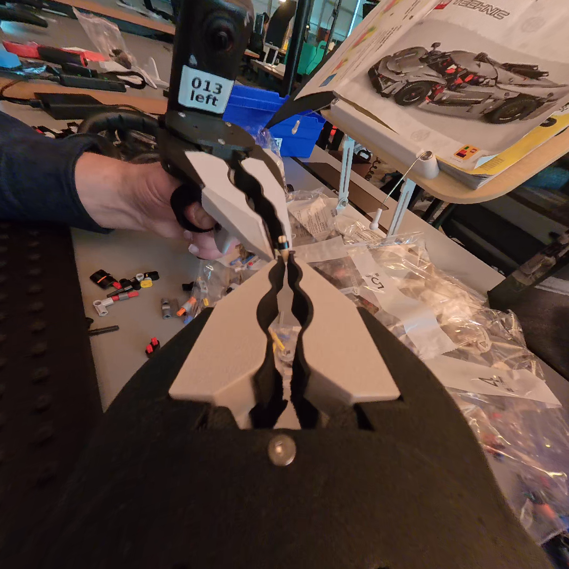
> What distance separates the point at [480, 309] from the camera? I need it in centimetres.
34.1 cm
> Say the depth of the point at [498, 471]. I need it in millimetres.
224 mm
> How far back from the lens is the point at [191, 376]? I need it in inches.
2.7 in
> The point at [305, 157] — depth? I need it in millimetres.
691 mm
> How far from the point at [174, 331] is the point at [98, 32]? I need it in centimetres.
100.1 cm
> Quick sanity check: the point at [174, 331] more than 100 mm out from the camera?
yep
